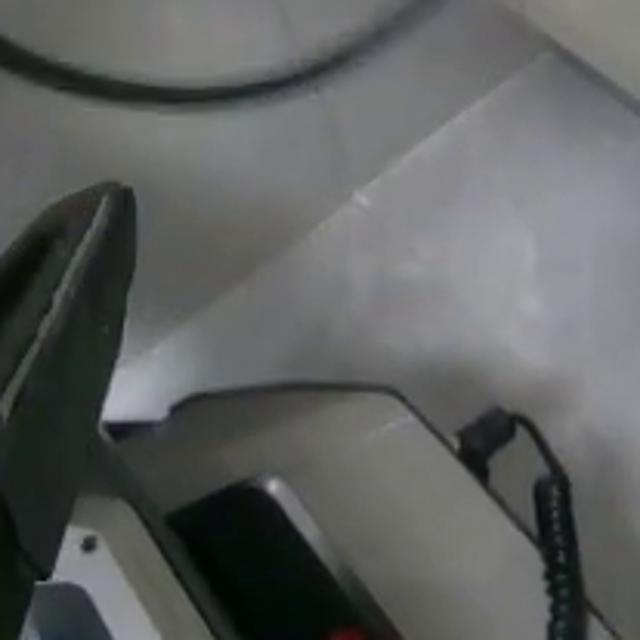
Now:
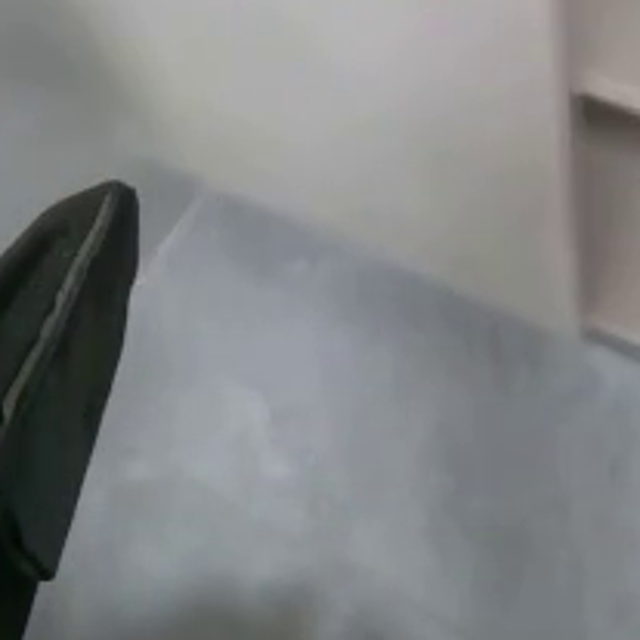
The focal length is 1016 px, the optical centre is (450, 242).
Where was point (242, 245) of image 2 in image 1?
[562, 110]
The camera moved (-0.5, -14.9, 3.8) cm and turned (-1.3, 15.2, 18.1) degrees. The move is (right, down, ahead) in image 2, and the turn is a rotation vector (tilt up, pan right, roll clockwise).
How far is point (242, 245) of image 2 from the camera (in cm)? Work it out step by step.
Match in image 1: (562, 110)
Lens distortion: small
With the camera's turn undone = (562, 110) rotated by (1.3, -15.2, -18.1) degrees = (244, 99)
Disparity in y = 99 - 245 = -146 px
Pixels from centre = 99 - 242 = -143 px
Depth = (focal length * move down - pixels from centre * move ahead) / disparity = (1016 * (-14.9) - (-143) * 3.8) / (-146) = (-15138.4 - (-543.4)) / (-146) = -14595 / (-146) = 100.0 cm
